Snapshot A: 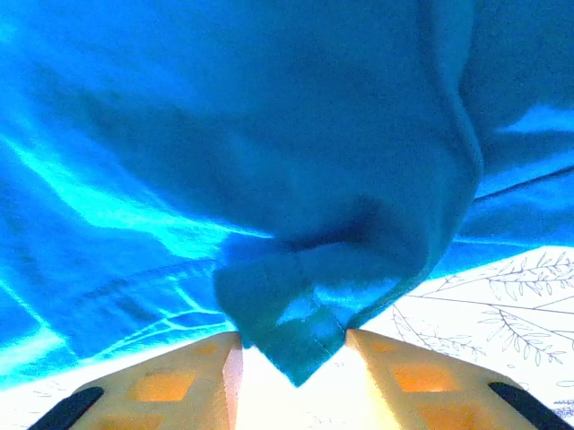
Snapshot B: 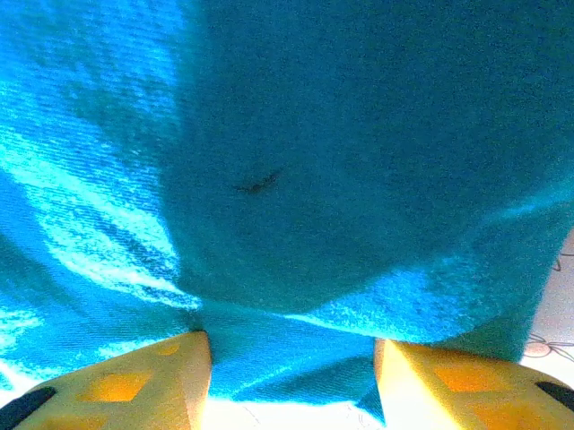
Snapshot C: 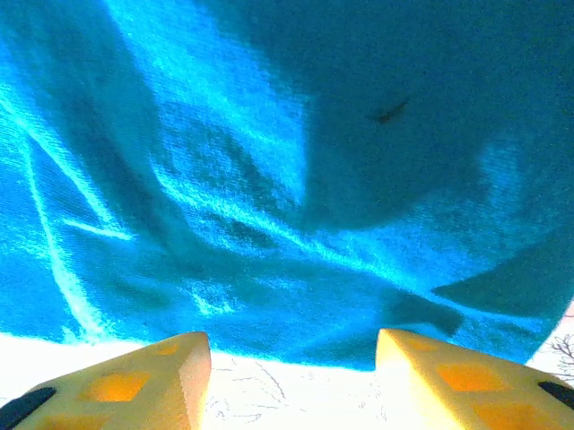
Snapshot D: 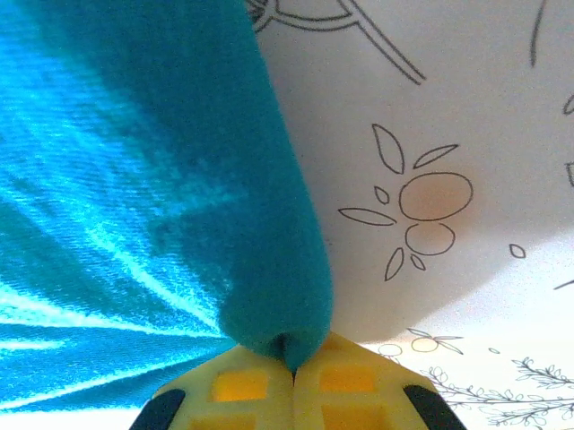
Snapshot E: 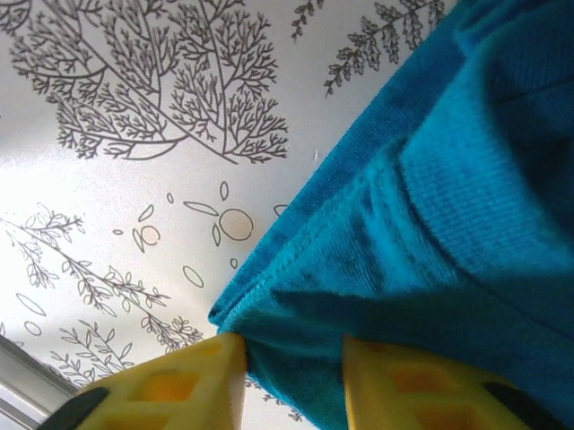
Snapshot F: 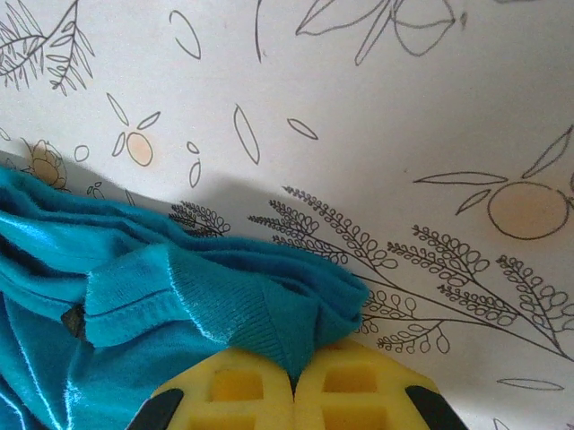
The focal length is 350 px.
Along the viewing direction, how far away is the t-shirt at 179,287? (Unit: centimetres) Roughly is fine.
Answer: 8 cm
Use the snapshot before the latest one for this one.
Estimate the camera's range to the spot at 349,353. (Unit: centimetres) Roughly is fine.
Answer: 8 cm
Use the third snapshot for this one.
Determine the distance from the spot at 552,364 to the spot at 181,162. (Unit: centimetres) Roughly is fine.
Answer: 13 cm
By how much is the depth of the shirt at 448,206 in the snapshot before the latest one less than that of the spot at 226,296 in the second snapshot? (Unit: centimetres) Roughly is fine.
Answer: 2 cm
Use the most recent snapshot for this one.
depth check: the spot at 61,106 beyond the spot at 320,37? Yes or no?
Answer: yes
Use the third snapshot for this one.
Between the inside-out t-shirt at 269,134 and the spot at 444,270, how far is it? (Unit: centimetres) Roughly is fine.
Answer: 6 cm
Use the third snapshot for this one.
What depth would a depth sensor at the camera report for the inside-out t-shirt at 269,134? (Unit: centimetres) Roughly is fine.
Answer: 8 cm
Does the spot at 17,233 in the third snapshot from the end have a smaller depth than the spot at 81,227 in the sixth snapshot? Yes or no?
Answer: yes
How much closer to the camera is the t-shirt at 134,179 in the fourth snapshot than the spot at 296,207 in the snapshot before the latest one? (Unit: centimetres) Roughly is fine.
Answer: 2 cm
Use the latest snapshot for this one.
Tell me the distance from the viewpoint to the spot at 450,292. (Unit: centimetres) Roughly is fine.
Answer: 7 cm
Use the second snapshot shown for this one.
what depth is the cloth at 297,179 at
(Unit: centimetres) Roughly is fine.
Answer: 7 cm
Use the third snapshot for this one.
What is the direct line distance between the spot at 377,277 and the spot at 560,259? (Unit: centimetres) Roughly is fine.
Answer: 4 cm
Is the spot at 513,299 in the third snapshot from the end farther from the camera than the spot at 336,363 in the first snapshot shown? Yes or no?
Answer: no
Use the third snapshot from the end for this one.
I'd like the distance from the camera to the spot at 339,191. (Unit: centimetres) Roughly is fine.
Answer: 7 cm
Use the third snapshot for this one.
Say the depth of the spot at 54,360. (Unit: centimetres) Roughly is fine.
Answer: 18 cm
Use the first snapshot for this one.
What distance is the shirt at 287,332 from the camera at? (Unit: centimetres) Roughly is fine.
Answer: 11 cm
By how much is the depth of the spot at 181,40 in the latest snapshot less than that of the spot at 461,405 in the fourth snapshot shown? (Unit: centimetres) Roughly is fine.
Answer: 3 cm
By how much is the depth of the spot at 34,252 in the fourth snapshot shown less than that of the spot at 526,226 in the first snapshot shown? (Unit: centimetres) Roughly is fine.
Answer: 3 cm
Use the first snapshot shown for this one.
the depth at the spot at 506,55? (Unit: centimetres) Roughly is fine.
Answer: 9 cm
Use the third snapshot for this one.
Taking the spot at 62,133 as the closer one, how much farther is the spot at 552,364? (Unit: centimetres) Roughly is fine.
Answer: 3 cm
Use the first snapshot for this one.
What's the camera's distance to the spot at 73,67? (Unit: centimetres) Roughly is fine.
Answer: 9 cm
